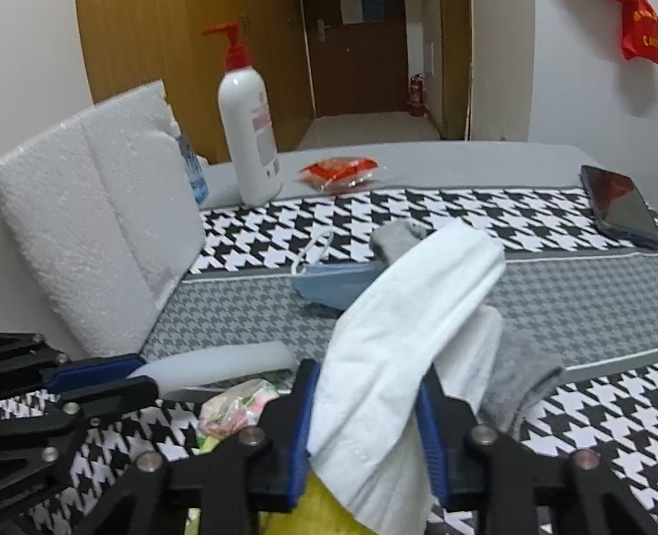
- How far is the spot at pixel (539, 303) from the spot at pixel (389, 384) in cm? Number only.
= 16
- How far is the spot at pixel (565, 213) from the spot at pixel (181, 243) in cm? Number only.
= 36
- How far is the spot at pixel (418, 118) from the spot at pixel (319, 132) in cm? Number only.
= 103
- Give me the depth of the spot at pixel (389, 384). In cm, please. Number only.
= 10
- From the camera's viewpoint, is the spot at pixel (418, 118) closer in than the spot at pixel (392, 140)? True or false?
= False.
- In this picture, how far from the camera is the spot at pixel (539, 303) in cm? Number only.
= 21
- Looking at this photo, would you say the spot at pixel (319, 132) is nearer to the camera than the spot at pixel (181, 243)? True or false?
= False.
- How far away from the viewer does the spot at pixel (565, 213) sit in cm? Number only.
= 29
